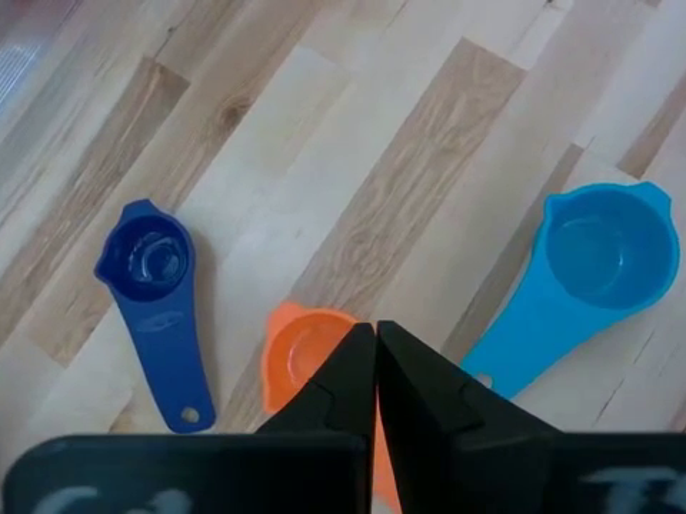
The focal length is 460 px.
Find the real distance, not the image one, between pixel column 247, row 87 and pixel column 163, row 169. 0.076 metres
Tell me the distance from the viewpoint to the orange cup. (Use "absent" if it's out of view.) 0.253 metres
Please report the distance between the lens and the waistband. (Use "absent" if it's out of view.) absent
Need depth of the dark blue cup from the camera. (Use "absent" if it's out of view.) 0.276 metres
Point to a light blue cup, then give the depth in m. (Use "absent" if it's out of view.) column 598, row 264, 0.262 metres
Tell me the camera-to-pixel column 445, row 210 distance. 0.278 metres
